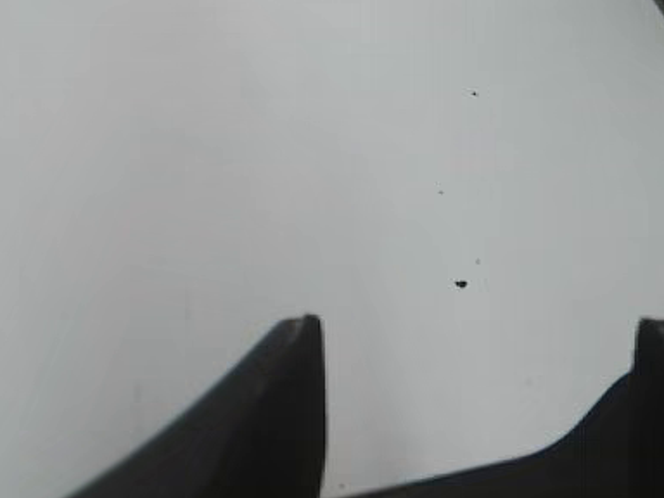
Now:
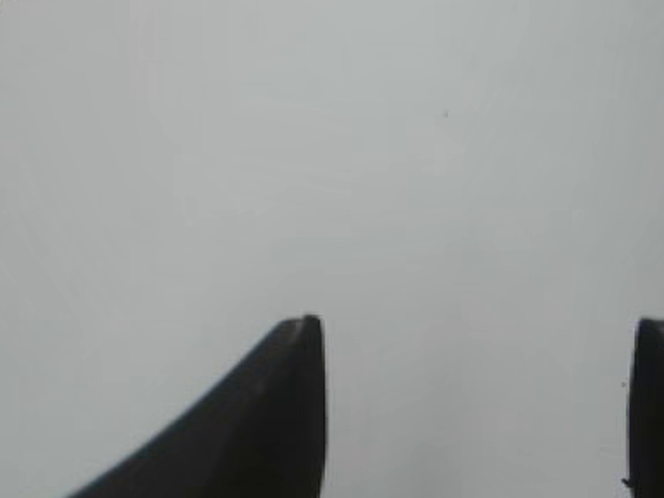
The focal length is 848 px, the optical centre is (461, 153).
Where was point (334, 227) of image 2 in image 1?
[97, 104]
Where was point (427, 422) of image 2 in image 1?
[255, 285]
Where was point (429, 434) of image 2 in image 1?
[260, 296]
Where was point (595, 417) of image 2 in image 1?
[422, 231]
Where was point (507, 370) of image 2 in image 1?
[325, 210]
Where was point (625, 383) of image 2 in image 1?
[444, 189]
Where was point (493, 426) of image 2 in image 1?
[323, 269]
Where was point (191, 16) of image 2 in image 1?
out of view
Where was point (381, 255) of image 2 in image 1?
[159, 123]
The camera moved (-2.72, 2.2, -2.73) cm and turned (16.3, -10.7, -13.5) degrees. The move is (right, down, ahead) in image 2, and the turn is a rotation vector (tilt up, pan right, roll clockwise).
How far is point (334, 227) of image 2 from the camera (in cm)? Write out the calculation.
Same point in image 1: (97, 104)
Lens distortion: small
Without the rotation = (97, 104) rotated by (-16.3, 10.7, 13.5) degrees = (262, 280)
Parallax in x = 262 - 334 = -72 px
Pixels from centre = 262 - 461 = -199 px
Depth = (focal length × move right - pixels from centre × move ahead) / parallax = (848 × (-2.72) - (-199) × (-2.73)) / (-72) = (-2306.56 - 543.27) / (-72) = -2849.83 / (-72) = 39.6 cm
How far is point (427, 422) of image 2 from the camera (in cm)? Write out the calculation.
Same point in image 1: (255, 285)
Lens distortion: small
Without the rotation = (255, 285) rotated by (-16.3, 10.7, 13.5) degrees = (351, 503)
Parallax in y = 503 - 422 = 81 px
Pixels from centre = 503 - 153 = 350 px
Depth = (focal length × move down - pixels from centre × move ahead) / parallax = (848 × 2.2 - 350 × (-2.73)) / 81 = (1865.6 - (-955.5)) / 81 = 2821.1 / 81 = 34.8 cm
